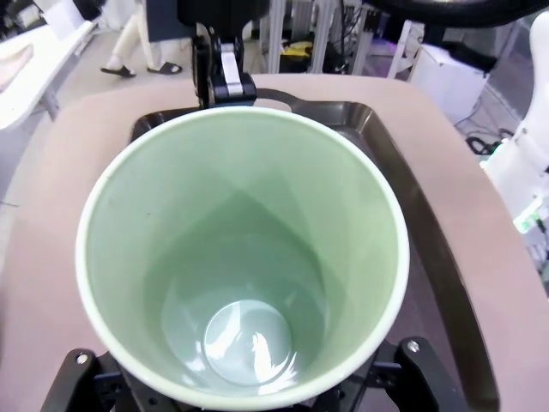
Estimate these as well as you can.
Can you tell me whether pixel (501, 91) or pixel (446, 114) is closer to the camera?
Pixel (446, 114)
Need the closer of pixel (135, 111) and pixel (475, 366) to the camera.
Pixel (475, 366)
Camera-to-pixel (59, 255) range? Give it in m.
~0.25 meters
